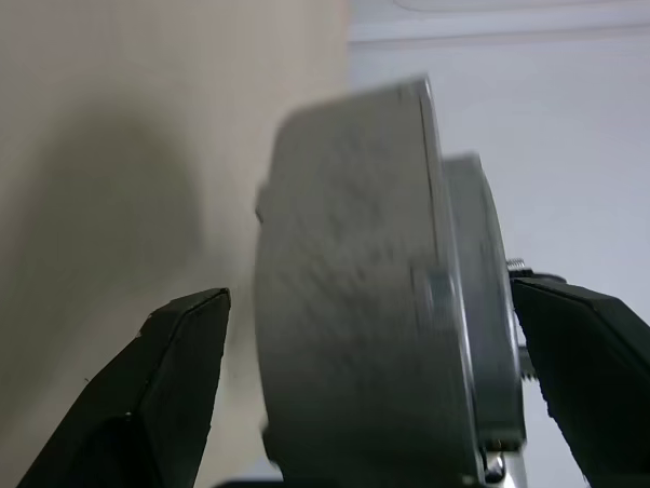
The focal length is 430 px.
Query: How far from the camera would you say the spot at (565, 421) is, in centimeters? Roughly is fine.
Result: Approx. 8 centimeters.
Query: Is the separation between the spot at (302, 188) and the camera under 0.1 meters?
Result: Yes.
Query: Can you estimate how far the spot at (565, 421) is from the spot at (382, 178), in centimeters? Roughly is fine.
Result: Approx. 6 centimeters.
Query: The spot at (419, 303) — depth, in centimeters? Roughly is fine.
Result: Approx. 7 centimeters.
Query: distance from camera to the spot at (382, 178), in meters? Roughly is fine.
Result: Approx. 0.08 meters.
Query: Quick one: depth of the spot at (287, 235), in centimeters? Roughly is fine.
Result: Approx. 8 centimeters.
